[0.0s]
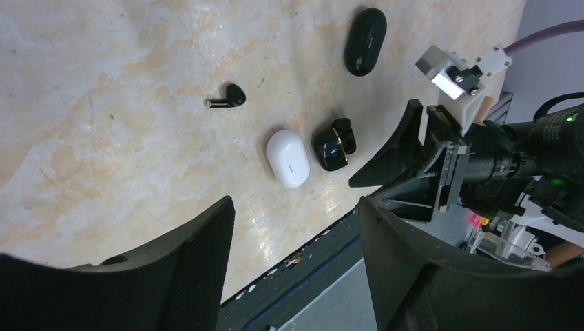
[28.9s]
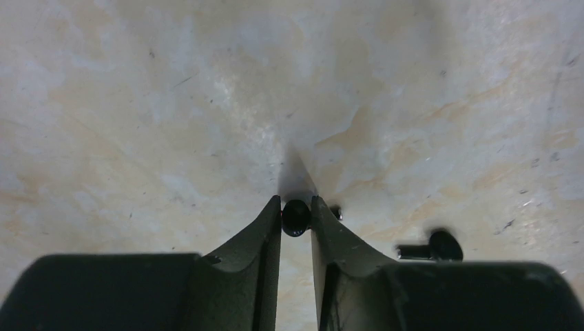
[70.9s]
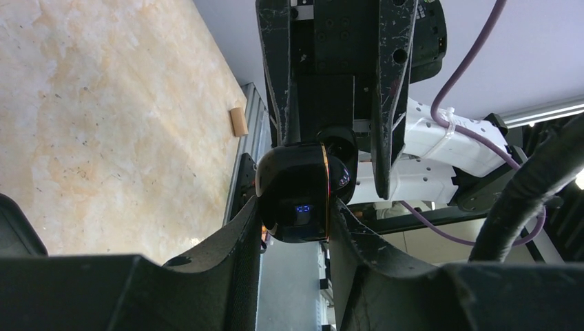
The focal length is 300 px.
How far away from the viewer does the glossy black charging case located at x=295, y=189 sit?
0.123m
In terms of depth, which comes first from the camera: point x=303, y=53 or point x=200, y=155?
Point x=303, y=53
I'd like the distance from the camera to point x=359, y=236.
0.095m
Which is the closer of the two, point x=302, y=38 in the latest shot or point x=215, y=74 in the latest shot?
Point x=302, y=38 in the latest shot
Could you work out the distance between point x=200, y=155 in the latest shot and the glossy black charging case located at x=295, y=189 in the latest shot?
0.329m
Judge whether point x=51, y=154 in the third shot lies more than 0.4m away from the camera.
No
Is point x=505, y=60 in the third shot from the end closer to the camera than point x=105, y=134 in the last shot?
Yes
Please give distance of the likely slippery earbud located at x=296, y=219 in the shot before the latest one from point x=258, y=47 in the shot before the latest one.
0.080m
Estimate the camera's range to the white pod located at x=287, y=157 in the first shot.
0.288m
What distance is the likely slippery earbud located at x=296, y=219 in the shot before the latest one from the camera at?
0.146m
